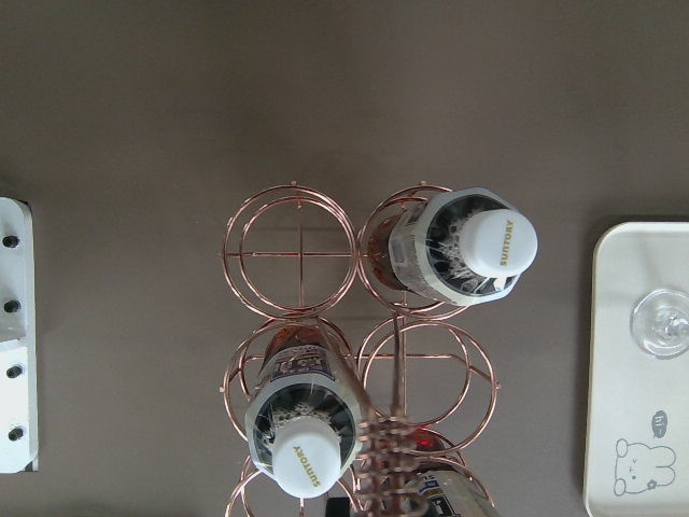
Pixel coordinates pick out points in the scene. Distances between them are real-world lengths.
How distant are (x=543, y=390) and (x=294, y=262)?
275 mm

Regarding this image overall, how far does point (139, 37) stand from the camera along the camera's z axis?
0.454 meters

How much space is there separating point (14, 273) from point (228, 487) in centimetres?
28.4

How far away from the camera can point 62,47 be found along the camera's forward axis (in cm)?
45.2

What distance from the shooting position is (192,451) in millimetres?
486

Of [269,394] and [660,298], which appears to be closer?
[269,394]

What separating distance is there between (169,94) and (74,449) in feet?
1.148

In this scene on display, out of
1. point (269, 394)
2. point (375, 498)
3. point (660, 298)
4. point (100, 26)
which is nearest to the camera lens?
point (269, 394)

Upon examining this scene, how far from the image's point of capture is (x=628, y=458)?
500mm

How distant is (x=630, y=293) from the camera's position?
1.597 ft

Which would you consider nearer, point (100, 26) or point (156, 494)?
point (100, 26)

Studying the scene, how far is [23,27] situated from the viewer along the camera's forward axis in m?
0.450

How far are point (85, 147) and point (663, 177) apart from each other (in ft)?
1.791

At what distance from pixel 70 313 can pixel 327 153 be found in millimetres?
285

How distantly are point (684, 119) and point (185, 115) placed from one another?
0.471 m

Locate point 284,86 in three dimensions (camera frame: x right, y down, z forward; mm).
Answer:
(-56, -161, 462)

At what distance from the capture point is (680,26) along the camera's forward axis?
470 mm

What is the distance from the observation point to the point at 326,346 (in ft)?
1.164

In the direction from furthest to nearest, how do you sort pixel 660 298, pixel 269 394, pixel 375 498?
pixel 660 298 > pixel 375 498 > pixel 269 394

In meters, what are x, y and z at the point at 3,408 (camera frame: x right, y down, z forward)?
(-0.315, 0.136, 0.459)

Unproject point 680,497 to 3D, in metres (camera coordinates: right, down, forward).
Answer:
(0.342, 0.240, 0.505)

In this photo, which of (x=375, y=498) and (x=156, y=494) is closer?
(x=375, y=498)

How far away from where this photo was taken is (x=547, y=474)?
50.0 cm
